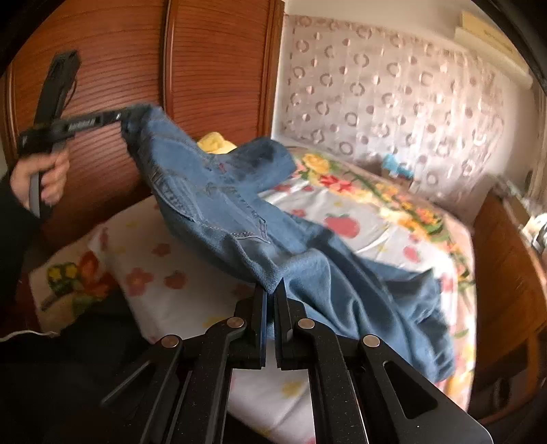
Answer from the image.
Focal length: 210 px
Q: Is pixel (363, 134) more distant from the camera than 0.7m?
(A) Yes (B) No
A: (A) Yes
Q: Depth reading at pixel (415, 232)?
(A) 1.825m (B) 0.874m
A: (B) 0.874m
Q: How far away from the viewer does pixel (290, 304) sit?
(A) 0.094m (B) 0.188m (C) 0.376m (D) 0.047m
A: (A) 0.094m
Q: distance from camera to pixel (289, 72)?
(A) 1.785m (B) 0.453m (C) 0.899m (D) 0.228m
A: (A) 1.785m
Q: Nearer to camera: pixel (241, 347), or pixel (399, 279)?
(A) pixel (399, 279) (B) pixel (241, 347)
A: (B) pixel (241, 347)
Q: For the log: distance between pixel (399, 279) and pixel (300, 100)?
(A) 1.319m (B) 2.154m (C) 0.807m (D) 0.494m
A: (B) 2.154m
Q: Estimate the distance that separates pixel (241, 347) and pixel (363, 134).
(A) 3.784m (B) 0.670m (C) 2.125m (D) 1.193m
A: (C) 2.125m
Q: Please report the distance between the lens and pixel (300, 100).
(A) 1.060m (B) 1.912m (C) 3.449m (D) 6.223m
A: (B) 1.912m
